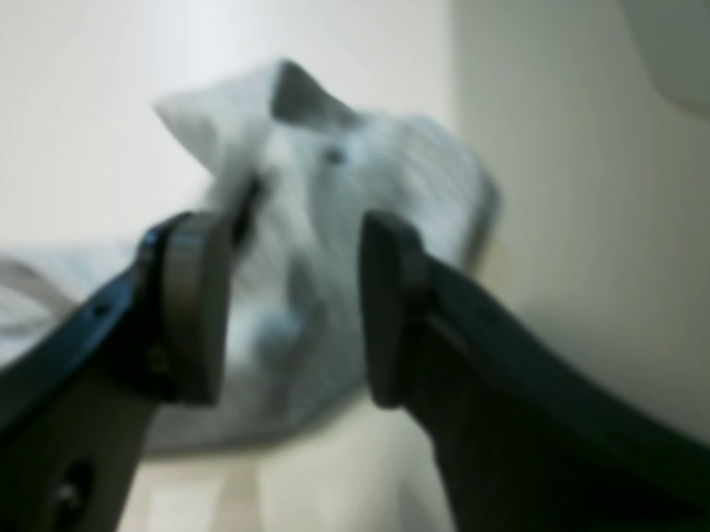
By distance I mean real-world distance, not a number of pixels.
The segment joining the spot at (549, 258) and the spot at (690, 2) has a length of 26.9 cm.
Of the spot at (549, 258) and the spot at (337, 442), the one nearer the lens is the spot at (337, 442).
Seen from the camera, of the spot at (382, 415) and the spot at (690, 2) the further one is the spot at (690, 2).
